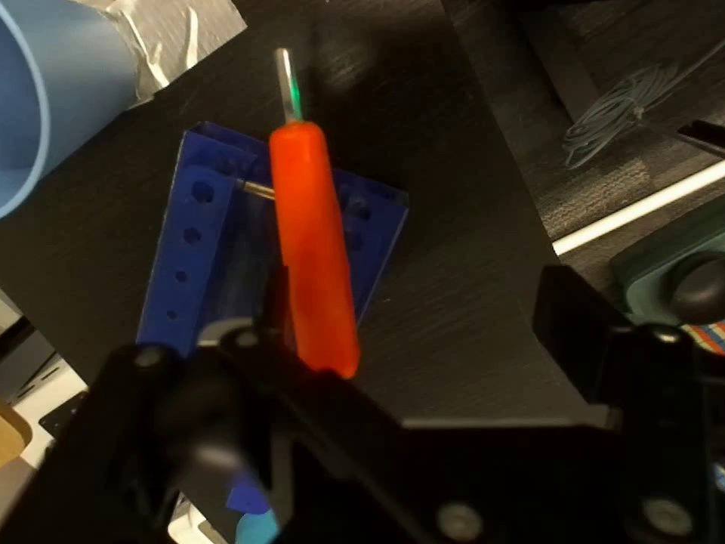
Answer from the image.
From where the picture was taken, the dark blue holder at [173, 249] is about 24.8 centimetres away.
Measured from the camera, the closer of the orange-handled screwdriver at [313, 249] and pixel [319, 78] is the orange-handled screwdriver at [313, 249].
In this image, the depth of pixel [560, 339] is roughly 15.3 centimetres.
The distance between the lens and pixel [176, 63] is 27.4 centimetres.
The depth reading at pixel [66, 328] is 34.6 centimetres.
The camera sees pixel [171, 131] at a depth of 28.9 centimetres.
